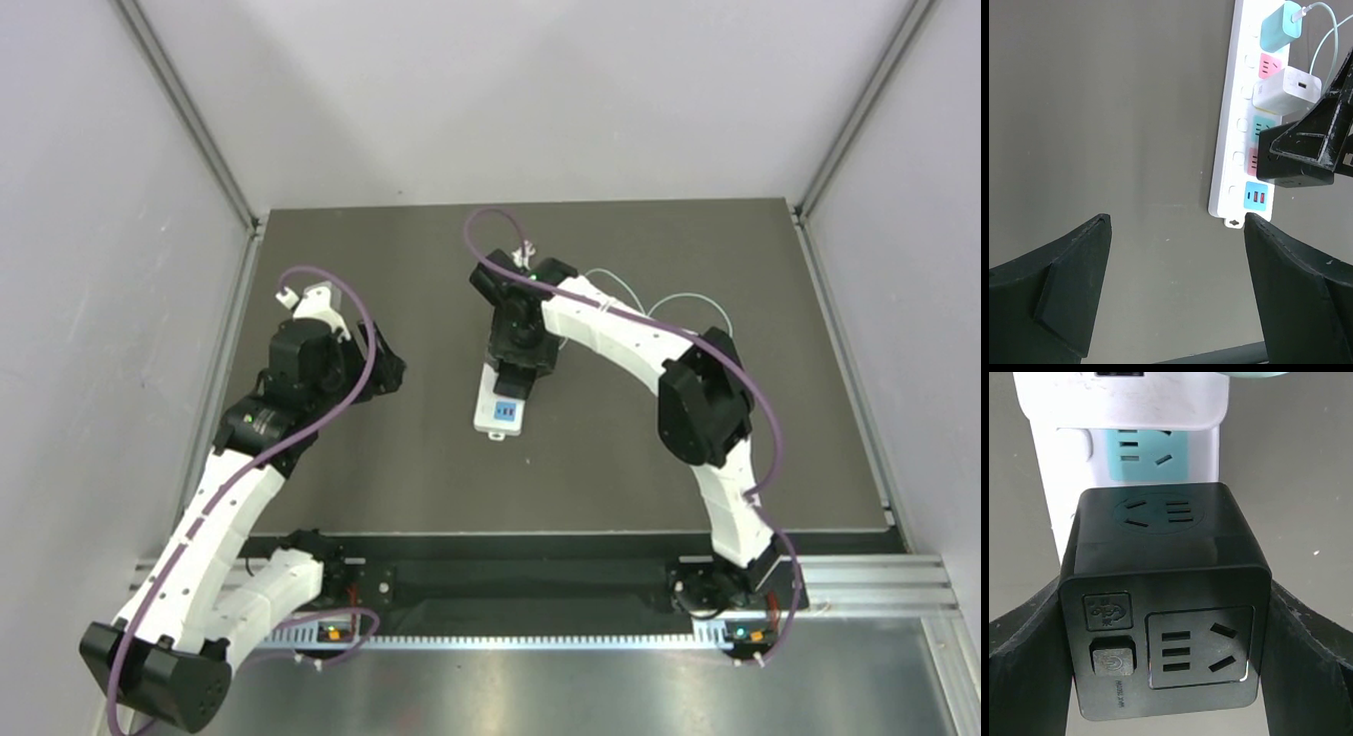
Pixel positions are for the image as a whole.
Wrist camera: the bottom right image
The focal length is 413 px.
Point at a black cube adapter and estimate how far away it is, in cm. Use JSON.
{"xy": [1165, 616], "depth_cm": 11.4}
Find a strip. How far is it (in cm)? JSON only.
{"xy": [1066, 485], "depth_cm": 18.6}
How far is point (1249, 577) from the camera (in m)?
0.111
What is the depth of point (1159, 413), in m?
0.105
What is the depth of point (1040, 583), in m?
0.259
